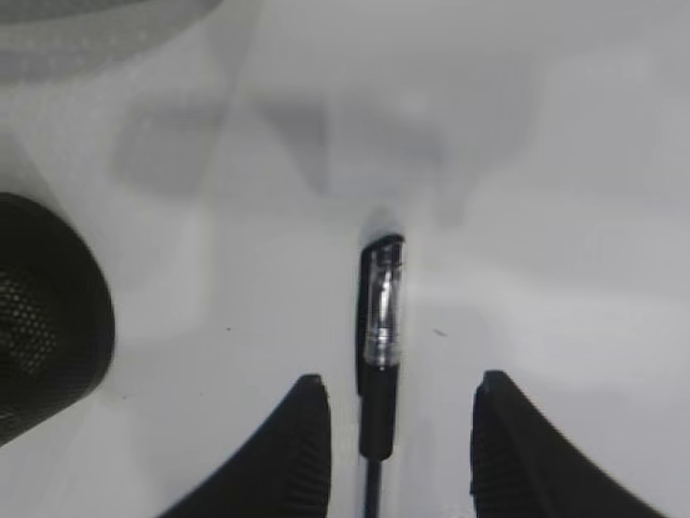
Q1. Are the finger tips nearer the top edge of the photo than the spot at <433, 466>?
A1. Yes.

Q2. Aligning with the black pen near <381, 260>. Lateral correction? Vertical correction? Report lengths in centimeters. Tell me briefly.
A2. About 0.3 cm to the left and 0.6 cm up.

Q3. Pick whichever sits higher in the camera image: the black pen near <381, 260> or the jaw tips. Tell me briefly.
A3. In the camera image, the black pen near <381, 260> appears higher than the jaw tips.

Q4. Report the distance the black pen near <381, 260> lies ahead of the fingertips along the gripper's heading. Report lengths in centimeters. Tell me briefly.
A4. Around 5.0 cm forward.

